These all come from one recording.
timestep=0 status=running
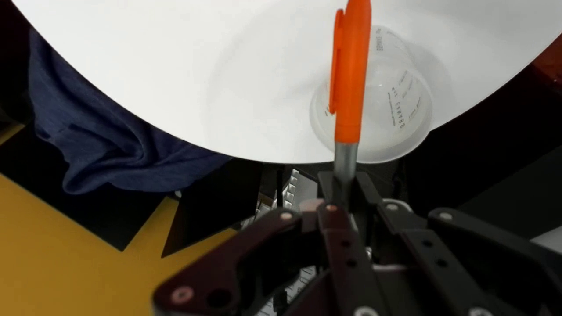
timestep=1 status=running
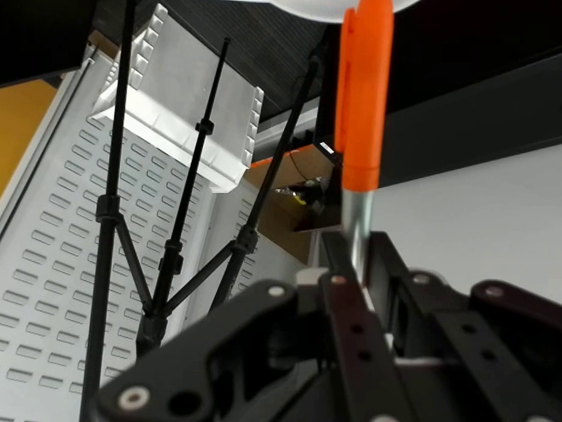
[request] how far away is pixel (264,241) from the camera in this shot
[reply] Roughly 1580 millimeters
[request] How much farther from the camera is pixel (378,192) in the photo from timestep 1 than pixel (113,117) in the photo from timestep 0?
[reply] 533 millimeters
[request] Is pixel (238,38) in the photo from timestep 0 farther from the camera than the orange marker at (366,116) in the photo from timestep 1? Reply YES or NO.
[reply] YES
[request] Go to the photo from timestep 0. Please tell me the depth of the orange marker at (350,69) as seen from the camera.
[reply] Roughly 144 millimeters
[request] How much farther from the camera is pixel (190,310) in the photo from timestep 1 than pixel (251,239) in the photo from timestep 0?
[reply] 1154 millimeters
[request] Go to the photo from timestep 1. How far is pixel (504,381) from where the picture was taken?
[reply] Roughly 81 millimeters
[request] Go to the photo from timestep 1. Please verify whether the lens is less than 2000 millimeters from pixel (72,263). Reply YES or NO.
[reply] YES
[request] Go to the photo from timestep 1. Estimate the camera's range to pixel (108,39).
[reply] Roughly 1202 millimeters
